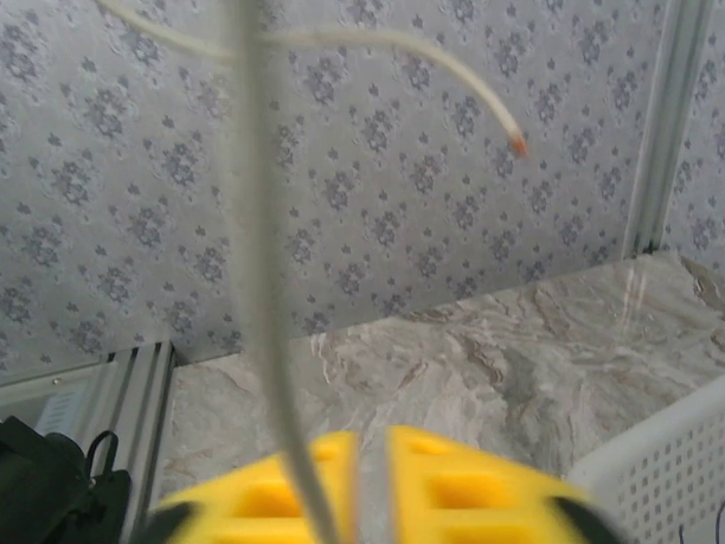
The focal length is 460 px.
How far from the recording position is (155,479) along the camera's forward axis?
0.42m

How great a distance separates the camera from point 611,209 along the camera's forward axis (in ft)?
2.30

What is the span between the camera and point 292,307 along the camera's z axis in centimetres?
64.1

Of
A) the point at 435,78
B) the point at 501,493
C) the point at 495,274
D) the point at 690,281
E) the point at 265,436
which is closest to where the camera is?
the point at 501,493

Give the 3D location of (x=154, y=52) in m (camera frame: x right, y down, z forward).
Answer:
(-0.211, -0.222, 0.467)

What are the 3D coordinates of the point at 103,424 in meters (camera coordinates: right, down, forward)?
(-0.276, 0.163, 0.490)

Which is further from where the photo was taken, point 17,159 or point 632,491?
point 17,159

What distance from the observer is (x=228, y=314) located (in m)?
0.62

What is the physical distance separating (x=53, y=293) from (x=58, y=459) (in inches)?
12.67

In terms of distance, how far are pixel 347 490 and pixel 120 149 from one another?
529mm

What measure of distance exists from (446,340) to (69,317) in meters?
0.46

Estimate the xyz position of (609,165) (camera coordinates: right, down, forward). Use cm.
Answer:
(35.8, -15.5, 66.3)

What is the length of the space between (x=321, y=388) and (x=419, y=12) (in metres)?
0.43

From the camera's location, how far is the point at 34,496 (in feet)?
0.91

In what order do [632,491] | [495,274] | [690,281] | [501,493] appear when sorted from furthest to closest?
[495,274] → [690,281] → [632,491] → [501,493]

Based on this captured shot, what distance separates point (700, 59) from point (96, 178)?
2.459ft

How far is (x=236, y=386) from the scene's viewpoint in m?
0.52

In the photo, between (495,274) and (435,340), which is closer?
(435,340)

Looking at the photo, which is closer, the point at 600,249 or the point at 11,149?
the point at 11,149

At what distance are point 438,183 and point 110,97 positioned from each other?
389 millimetres

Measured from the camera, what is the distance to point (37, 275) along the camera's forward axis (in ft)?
1.76

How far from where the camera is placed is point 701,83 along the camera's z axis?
0.59 meters

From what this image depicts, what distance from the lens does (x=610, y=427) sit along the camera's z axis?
41.3 cm
